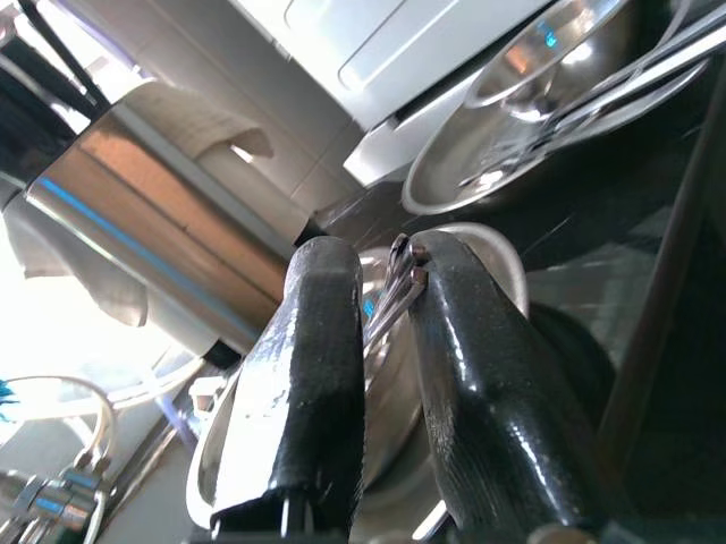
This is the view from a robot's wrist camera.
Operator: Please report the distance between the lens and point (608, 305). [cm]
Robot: 16.2 cm
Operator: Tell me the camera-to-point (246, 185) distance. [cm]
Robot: 49.2 cm
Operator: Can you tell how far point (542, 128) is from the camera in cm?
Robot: 25.6 cm
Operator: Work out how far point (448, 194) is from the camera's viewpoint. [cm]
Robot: 30.2 cm
